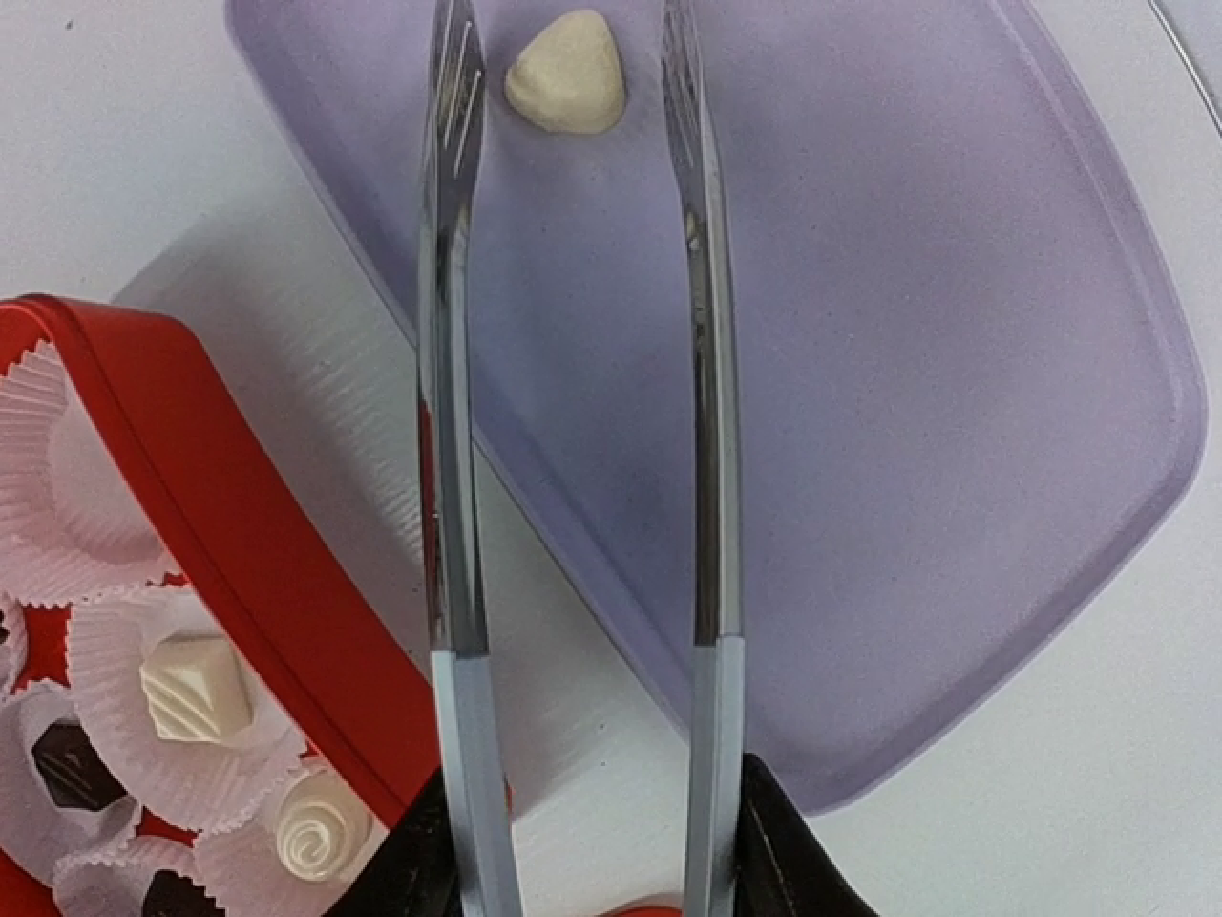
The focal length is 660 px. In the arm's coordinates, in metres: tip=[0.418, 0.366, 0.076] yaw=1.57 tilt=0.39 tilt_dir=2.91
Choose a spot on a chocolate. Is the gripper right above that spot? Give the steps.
Chocolate: pixel (79, 782)
Going straight down, the gripper lands at: (565, 635)
Offset right in the image ≈ -0.157 m
Offset up in the image ≈ -0.051 m
Image right, in the arm's axes = (cos(yaw), sin(yaw)) = (cos(1.57), sin(1.57)) = (0.001, 1.000)
Image up, in the arm's axes = (-sin(yaw), cos(yaw)) = (-1.000, 0.001)
Move = offset right * image right + offset up * image up = -0.157 * (0.001, 1.000) + (-0.051) * (-1.000, 0.001) = (0.051, -0.157) m
Goal = tip + move = (0.418, 0.366) + (0.051, -0.157) = (0.469, 0.209) m
Length of the move = sqrt(0.051^2 + (-0.157)^2) = 0.165 m
Lined up (within 0.02 m)? 0.165 >= 0.02, so no
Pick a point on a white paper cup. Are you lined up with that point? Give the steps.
White paper cup: pixel (243, 870)
Going straight down, the gripper lands at: (565, 635)
Offset right in the image ≈ -0.099 m
Offset up in the image ≈ -0.072 m
Image right, in the arm's axes = (cos(yaw), sin(yaw)) = (cos(1.57), sin(1.57)) = (0.001, 1.000)
Image up, in the arm's axes = (-sin(yaw), cos(yaw)) = (-1.000, 0.001)
Move = offset right * image right + offset up * image up = -0.099 * (0.001, 1.000) + (-0.072) * (-1.000, 0.001) = (0.072, -0.099) m
Goal = tip + move = (0.418, 0.366) + (0.072, -0.099) = (0.490, 0.267) m
Length of the move = sqrt(0.072^2 + (-0.099)^2) = 0.122 m
Lined up (within 0.02 m)? 0.122 >= 0.02, so no
